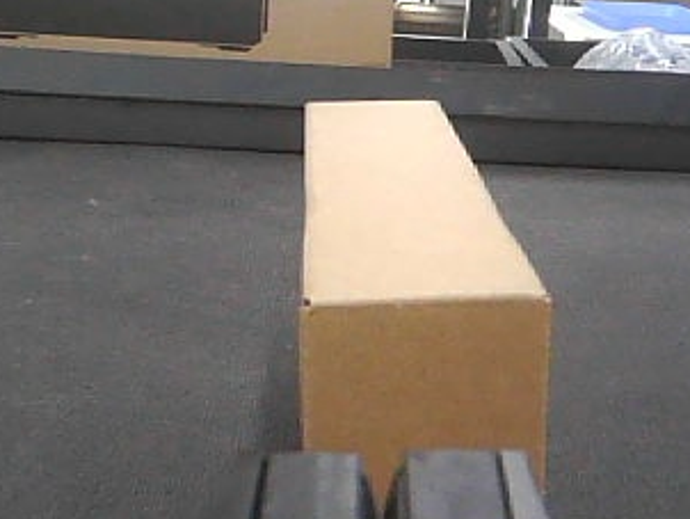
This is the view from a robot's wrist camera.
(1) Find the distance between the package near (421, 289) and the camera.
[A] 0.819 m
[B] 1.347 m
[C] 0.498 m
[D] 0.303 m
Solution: D
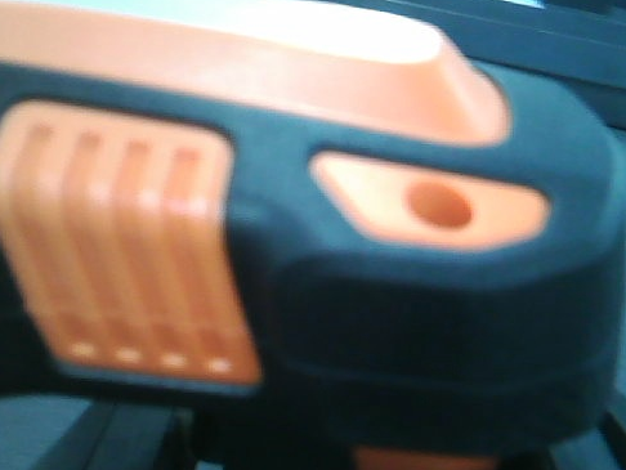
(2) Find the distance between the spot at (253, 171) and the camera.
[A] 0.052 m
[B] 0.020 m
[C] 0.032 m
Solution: A
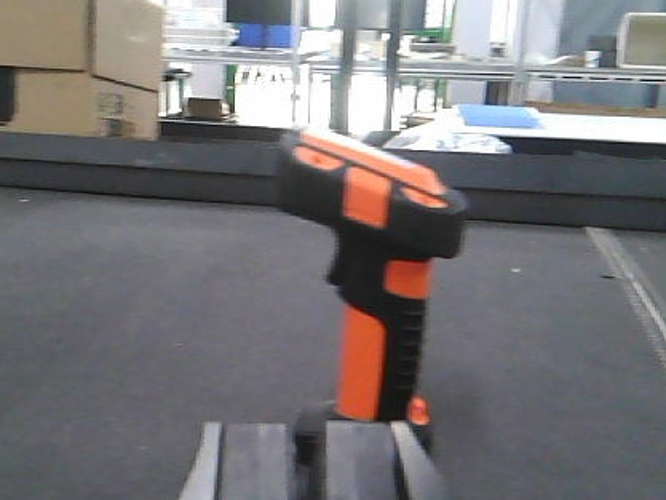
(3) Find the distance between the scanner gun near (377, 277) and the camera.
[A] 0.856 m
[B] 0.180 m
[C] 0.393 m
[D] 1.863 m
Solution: C
